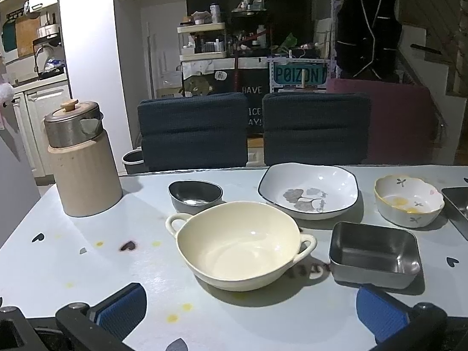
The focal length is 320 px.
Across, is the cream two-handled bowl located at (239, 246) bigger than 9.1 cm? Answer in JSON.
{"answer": true}
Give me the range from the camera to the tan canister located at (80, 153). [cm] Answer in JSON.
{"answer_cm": 54.9}
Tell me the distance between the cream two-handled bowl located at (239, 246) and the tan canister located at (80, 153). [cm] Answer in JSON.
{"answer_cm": 35.5}
